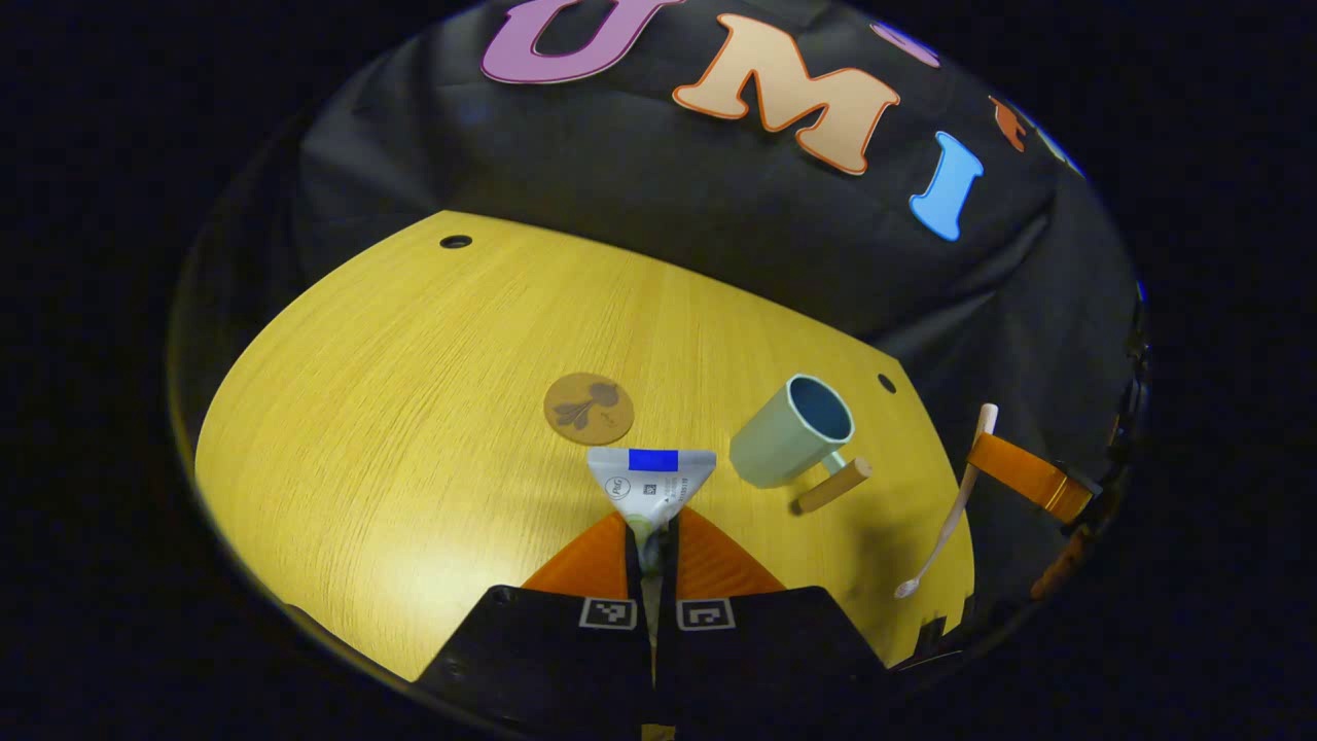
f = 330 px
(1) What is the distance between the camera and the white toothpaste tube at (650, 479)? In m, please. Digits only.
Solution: 0.128
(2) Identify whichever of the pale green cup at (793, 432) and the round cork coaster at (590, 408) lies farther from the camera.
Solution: round cork coaster
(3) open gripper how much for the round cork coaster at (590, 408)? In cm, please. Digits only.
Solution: 8.2
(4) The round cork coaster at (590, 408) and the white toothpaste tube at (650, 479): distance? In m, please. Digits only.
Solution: 0.168
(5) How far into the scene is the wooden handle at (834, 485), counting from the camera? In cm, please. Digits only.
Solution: 22.4
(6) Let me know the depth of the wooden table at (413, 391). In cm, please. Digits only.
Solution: 22.9
